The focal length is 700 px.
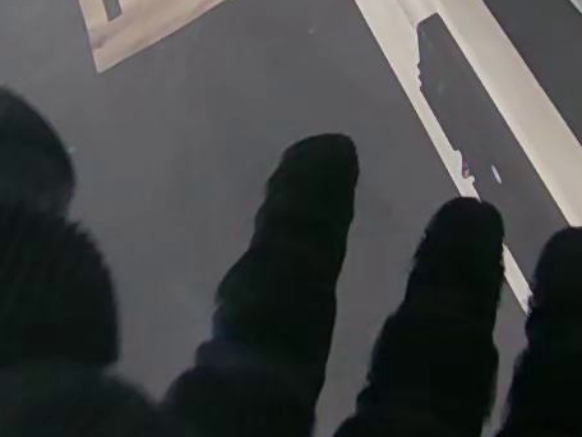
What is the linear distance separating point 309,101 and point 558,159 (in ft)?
0.71

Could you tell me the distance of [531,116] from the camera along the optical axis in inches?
20.90

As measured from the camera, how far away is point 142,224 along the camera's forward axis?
25.13 inches

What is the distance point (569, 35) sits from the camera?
49.8 centimetres

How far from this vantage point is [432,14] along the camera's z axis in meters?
0.59

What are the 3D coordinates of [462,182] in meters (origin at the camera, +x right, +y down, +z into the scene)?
(0.135, -0.030, 0.544)

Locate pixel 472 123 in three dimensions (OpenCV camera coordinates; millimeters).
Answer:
(148, -78, 554)

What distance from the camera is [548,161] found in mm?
518

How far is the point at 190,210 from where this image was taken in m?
0.62

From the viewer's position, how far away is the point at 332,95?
60.9 centimetres

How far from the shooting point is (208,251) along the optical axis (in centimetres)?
60.7

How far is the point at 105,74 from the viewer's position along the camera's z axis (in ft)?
2.29

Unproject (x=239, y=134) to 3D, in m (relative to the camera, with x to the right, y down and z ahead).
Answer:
(-0.046, -0.078, 0.629)
